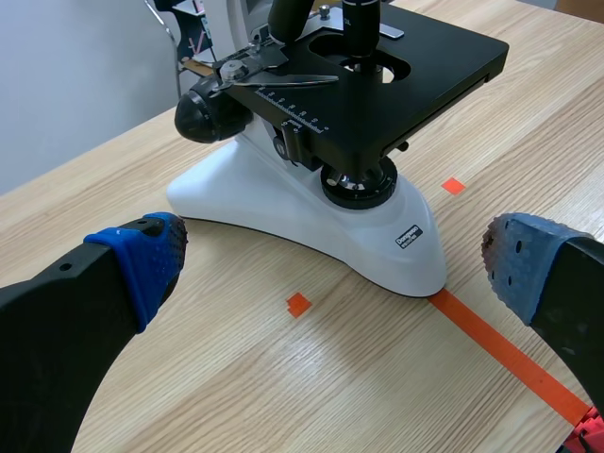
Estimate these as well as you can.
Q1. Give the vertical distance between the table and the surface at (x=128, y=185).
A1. ~0 mm

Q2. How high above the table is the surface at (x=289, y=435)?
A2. ~0 mm

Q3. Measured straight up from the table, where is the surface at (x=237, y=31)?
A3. ~187 mm

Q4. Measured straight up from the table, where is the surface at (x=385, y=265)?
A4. ~45 mm

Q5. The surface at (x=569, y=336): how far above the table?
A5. ~220 mm

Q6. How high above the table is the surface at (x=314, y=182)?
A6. ~75 mm

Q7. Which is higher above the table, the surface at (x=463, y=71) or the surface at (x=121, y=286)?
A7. the surface at (x=121, y=286)

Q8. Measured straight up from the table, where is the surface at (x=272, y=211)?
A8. ~47 mm

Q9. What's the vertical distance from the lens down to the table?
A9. ~308 mm

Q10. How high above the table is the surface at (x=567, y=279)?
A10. ~230 mm

